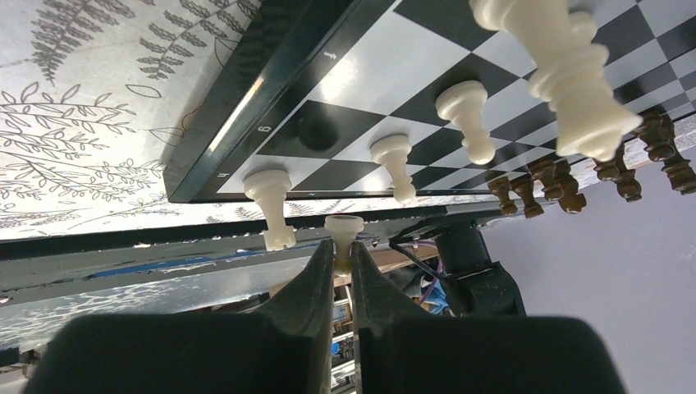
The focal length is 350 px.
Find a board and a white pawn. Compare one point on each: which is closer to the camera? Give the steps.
Board: at (397, 49), depth ≈ 8.2 cm
White pawn: at (462, 98), depth ≈ 10.5 cm
Comparison: 8.2 < 10.5
Answer: board
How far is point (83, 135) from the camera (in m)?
0.107
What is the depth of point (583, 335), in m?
0.033
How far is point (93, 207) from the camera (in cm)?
15.6
